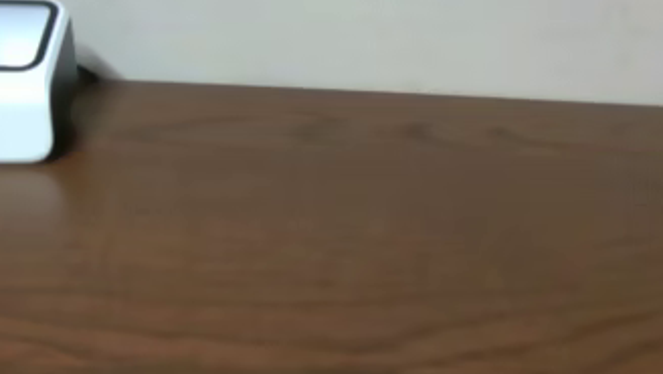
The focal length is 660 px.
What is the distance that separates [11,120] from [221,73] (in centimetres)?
20.5

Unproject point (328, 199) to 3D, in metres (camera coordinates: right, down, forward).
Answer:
(-0.002, 0.008, 0.453)

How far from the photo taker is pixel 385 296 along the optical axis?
0.370 m

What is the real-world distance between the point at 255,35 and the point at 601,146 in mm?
314

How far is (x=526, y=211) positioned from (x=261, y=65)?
0.280 m

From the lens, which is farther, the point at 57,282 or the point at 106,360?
the point at 57,282

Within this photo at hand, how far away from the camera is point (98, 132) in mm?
518

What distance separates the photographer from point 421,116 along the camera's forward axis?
1.900ft

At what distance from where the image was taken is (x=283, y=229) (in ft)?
1.375

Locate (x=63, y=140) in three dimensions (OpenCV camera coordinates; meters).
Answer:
(-0.205, -0.036, 0.501)

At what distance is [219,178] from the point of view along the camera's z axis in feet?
1.536

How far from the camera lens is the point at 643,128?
0.586 metres

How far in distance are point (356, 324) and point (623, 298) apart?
16.0 centimetres

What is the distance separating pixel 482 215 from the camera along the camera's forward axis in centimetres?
44.6

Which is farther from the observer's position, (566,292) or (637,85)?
(637,85)

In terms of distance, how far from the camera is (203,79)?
609mm

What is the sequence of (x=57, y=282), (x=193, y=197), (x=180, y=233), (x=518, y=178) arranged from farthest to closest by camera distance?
1. (x=518, y=178)
2. (x=193, y=197)
3. (x=180, y=233)
4. (x=57, y=282)

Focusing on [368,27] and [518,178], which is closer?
[518,178]

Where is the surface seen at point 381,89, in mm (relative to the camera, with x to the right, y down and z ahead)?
(46, -91, 617)

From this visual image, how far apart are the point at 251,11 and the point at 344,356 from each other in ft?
1.162

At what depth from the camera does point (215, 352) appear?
32.7cm

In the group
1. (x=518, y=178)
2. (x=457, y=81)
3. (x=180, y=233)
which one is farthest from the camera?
(x=457, y=81)

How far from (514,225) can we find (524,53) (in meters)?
0.227
